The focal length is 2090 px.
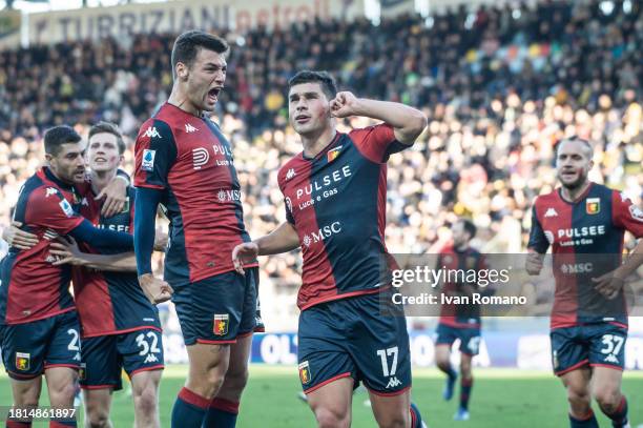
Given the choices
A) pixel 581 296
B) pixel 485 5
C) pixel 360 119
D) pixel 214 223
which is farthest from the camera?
pixel 485 5

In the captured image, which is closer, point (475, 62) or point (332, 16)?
point (475, 62)

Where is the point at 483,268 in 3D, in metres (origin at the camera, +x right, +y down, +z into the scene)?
(1.30, 0.44, 16.77)

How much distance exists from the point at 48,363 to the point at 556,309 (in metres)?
4.42

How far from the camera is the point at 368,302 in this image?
488 inches

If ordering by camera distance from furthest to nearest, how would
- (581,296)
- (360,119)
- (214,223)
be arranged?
(360,119)
(581,296)
(214,223)

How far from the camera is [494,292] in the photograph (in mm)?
15016

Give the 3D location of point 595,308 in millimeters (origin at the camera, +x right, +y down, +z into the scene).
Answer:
(2129, 736, 16234)

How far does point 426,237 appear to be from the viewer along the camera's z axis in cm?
3903

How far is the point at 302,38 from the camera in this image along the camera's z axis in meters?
57.2

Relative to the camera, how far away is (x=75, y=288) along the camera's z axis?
14961mm

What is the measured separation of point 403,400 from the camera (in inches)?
487

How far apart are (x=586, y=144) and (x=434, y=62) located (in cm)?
3479

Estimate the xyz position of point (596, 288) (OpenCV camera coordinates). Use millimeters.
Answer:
(2129, 578, 16172)

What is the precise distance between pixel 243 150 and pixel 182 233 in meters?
34.4

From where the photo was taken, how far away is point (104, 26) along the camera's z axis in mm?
65312

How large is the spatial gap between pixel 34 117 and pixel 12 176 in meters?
9.58

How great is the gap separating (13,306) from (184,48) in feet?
8.75

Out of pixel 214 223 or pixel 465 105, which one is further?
pixel 465 105

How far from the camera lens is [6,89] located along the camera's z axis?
204 feet

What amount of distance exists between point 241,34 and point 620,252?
147 ft

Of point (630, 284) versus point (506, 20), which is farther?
point (506, 20)

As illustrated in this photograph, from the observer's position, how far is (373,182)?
12562 millimetres
